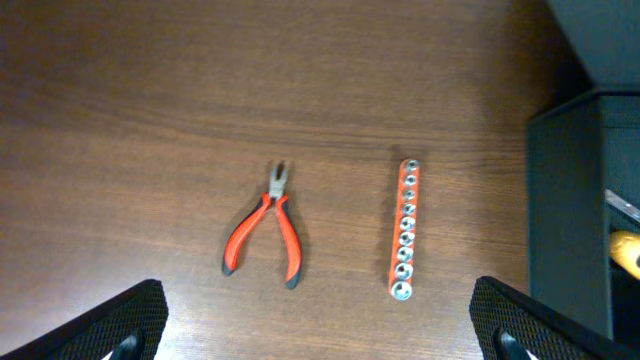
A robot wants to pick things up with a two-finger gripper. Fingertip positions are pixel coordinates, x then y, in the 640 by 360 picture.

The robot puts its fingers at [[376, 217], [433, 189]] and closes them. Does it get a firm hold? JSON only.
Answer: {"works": true}

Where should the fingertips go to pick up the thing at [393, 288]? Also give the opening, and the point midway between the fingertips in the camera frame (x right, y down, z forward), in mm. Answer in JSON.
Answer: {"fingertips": [[381, 225], [425, 230]], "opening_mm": 38, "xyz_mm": [74, 42, 290]}

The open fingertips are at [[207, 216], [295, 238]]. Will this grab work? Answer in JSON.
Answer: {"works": false, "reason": "finger_hits_object"}

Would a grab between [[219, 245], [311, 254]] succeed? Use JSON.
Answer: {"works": true}

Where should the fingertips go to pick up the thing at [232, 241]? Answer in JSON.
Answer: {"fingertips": [[225, 233], [312, 254]]}

